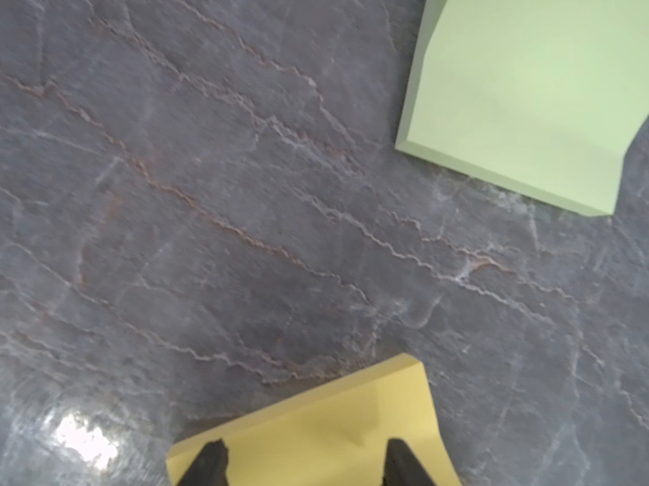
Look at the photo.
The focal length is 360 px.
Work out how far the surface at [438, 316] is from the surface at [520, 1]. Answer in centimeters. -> 9.1 cm
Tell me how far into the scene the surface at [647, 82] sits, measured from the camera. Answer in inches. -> 4.8 in
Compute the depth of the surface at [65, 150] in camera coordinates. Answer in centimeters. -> 9.4 cm
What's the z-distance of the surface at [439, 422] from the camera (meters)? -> 0.121 m
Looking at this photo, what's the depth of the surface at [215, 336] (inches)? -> 4.1 in
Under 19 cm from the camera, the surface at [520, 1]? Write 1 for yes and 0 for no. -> 1
